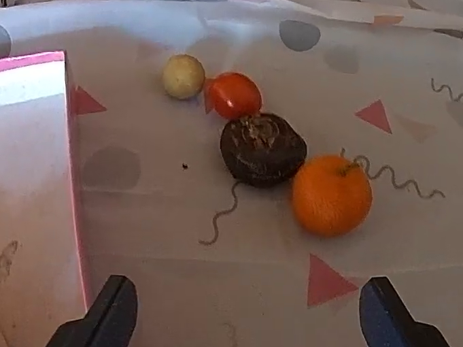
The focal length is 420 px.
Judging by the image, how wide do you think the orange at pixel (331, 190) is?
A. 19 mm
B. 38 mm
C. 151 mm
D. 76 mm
B
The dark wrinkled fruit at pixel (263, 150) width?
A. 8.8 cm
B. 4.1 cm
B
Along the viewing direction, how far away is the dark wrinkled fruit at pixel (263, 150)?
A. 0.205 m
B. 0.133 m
A
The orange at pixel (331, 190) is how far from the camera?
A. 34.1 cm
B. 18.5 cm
B
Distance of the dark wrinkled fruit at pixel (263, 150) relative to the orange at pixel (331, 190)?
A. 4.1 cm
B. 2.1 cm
A
